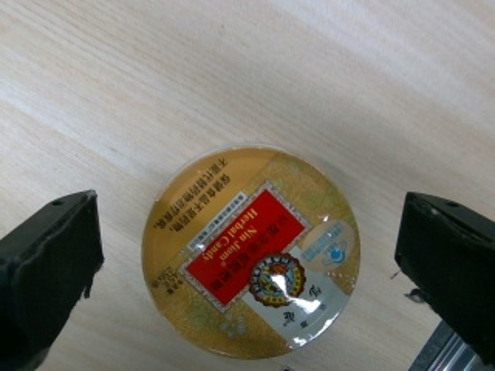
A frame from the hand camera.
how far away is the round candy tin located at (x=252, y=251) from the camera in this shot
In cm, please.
10.7
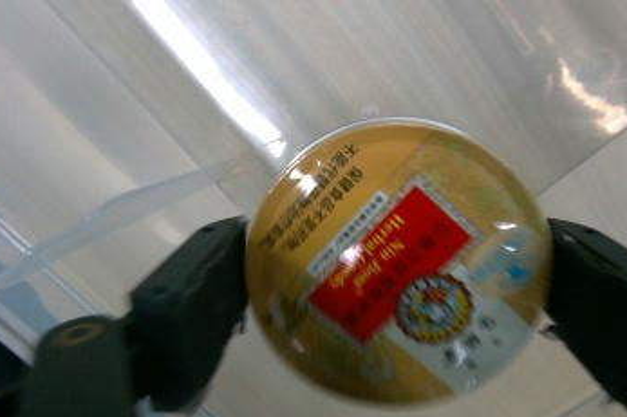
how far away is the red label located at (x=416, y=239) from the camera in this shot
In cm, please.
8.1
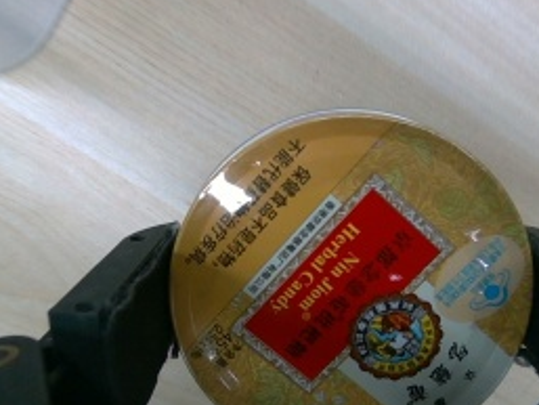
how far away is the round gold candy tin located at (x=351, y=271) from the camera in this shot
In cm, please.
8.1
